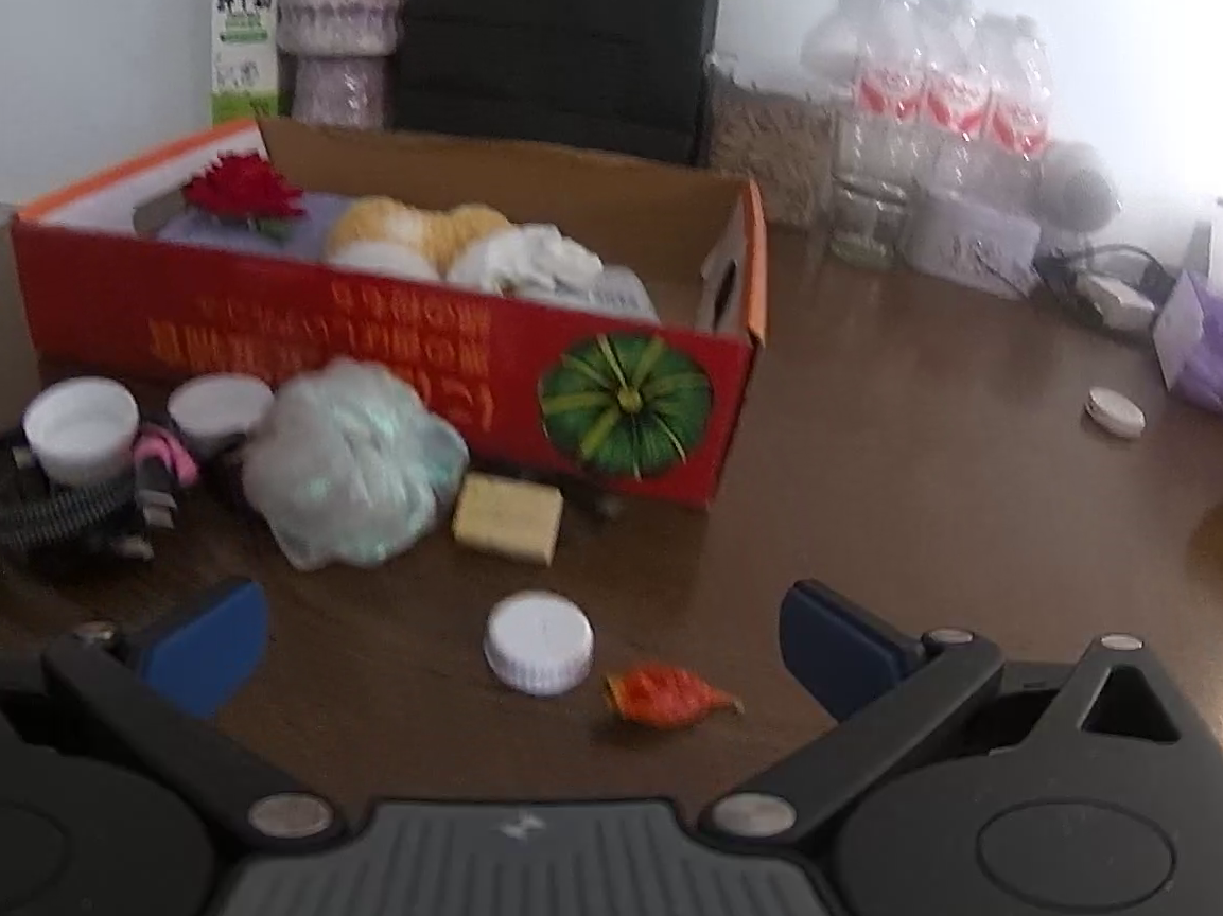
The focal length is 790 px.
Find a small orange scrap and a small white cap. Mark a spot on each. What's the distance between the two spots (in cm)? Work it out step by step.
Small orange scrap: at (656, 697), depth ≈ 19.6 cm
Small white cap: at (537, 649), depth ≈ 21.2 cm
Gap across the image ≈ 3.2 cm
Depth gap = 21.2 − 19.6 = 1.6 cm
Distance = √(gap across the image² + depth gap²) = √(3.2² + 1.6²) = 3.6 cm
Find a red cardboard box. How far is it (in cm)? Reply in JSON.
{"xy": [619, 404], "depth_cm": 27.0}
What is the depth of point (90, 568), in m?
0.23
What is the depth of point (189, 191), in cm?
37.1
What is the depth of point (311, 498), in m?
0.23
